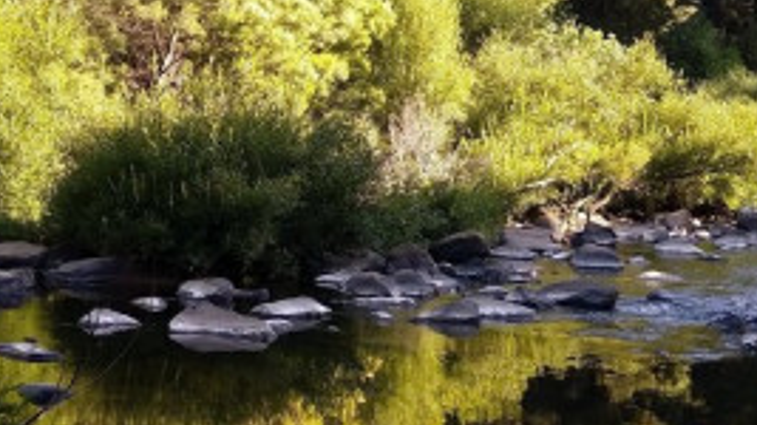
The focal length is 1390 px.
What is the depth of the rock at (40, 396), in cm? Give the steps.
Endpoints: (18, 394), (70, 394)
Physical size ~ 29.7 cm
Size in the image = 70 - 18 = 52 px
Depth = focal length * physical size / size in the image = 1390 * 29.7 / 52 = 793.9 cm
